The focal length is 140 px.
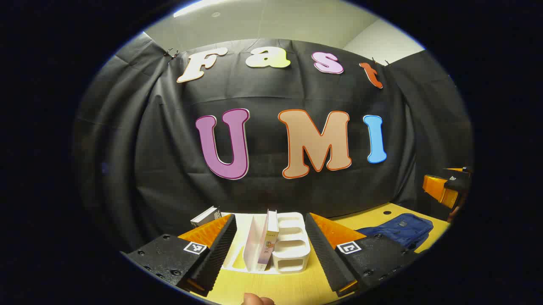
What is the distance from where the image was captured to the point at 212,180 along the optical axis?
59.3cm

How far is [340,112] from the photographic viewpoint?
21.94 inches

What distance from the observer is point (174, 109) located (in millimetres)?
547

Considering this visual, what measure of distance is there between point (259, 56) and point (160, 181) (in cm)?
92.8

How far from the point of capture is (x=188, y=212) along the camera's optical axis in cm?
56.5

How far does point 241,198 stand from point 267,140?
33.5 centimetres

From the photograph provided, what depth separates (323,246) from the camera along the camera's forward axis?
0.247 feet

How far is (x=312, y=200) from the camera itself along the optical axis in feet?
1.96

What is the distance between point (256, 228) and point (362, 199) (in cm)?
59.2

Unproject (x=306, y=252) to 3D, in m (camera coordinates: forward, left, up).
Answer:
(0.276, -0.098, -0.308)

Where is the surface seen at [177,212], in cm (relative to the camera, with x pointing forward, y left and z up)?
(53.4, 50.8, -35.0)

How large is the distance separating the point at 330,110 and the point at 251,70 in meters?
0.46

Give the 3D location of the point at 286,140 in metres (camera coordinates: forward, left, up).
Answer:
(0.567, -0.065, 0.073)

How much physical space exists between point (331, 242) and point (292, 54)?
884 millimetres

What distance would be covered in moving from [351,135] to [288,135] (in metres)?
0.32

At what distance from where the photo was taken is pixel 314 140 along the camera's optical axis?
0.55 meters

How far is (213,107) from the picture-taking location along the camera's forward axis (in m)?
0.56

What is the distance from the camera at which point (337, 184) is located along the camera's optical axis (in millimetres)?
591
